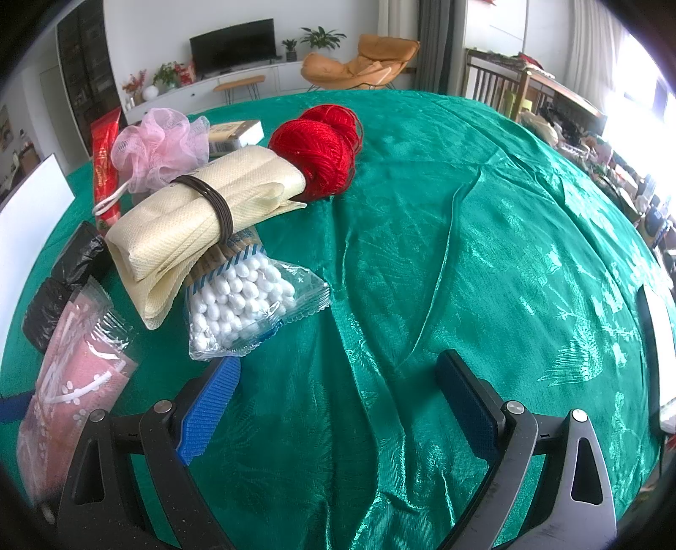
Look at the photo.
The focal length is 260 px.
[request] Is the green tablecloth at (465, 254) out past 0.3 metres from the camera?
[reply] no
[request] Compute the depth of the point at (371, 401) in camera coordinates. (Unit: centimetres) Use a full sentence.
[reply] The point at (371, 401) lies at roughly 9.8 centimetres from the camera.
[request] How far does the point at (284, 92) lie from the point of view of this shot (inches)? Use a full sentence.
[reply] The camera is separated from the point at (284, 92) by 78.7 inches.
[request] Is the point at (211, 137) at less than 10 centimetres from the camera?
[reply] no
